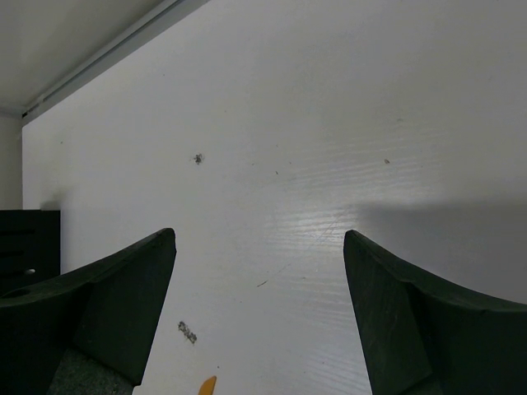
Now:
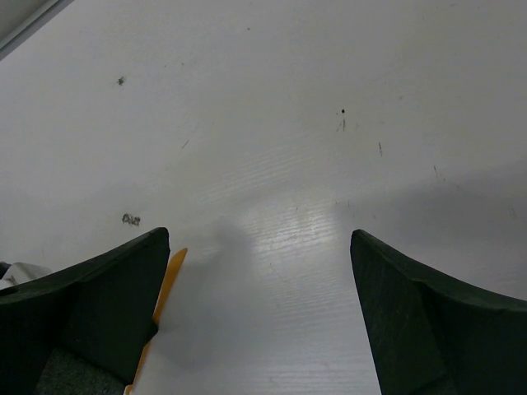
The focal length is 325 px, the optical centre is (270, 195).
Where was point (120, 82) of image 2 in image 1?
[197, 160]
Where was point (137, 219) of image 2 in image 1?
[194, 337]
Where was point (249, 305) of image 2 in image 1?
out of view
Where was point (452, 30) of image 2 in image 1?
out of view
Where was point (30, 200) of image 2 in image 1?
[100, 245]
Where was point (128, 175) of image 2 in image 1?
[191, 281]
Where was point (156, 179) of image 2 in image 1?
[220, 306]
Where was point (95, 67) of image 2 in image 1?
[173, 127]
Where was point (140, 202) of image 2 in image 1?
[199, 320]
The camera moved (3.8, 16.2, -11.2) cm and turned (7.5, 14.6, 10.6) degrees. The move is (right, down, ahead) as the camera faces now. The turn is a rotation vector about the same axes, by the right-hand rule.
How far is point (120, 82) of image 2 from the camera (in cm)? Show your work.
In image 1: (197, 160)
Lens distortion: small
With the camera's turn undone = (197, 160) rotated by (-7.5, -14.6, -10.6) degrees = (101, 225)
Shift in y = 225 - 82 = 143 px
Pixels from centre = 225 - 195 = 30 px
Depth = (focal length * move down - pixels from centre * move ahead) / shift = (325 * 16.2 - 30 * (-11.2)) / 143 = (5265 - (-336)) / 143 = 5601 / 143 = 39.2 cm
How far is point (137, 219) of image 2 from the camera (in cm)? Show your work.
In image 1: (194, 337)
Lens distortion: small
With the camera's turn undone = (194, 337) rotated by (-7.5, -14.6, -10.6) degrees = (127, 430)
Shift in y = 430 - 219 = 211 px
Pixels from centre = 430 - 195 = 235 px
Depth = (focal length * move down - pixels from centre * move ahead) / shift = (325 * 16.2 - 235 * (-11.2)) / 211 = (5265 - (-2632)) / 211 = 7897 / 211 = 37.4 cm
